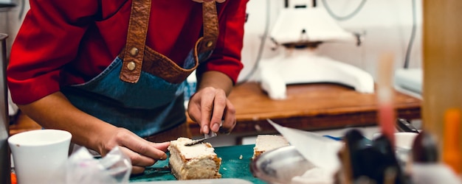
- the slice of cake at column 193, row 160 est. width (cm): 8
- viewer distance to the knife at column 204, row 138 (cm): 217
